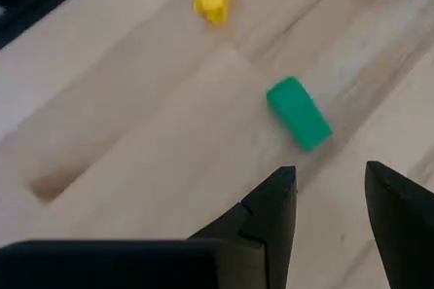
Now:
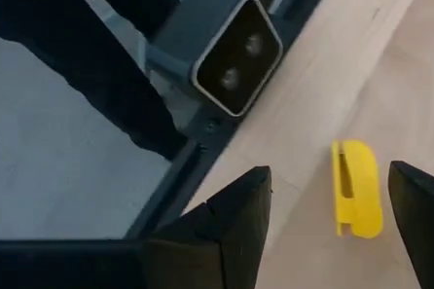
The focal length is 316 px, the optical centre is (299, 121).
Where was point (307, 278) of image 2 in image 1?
[166, 49]
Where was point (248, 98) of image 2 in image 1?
out of view
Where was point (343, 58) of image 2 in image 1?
out of view
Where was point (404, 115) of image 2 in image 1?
out of view
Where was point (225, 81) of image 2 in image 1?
out of view
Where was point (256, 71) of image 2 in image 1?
out of view
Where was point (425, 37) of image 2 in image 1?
out of view
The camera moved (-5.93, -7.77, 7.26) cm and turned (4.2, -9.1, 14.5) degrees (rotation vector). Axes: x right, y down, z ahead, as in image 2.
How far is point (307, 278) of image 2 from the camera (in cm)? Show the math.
Same point in image 1: (166, 49)
Lens distortion: small
Corrected for the turn = (166, 49) rotated by (-4.2, 9.1, -14.5) degrees = (213, 103)
Shift in y = 103 - 278 = -175 px
Pixels from centre = 103 - 121 = -18 px
Depth = (focal length × move down - pixels from centre × move ahead) / shift = (316 × (-7.77) - (-18) × 7.26) / (-175) = (-2455.32 - (-130.68)) / (-175) = -2324.64 / (-175) = 13.3 cm
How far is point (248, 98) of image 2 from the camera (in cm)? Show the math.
Same point in image 1: out of view, so can't triangulate
Depth ≈ 14.3 cm
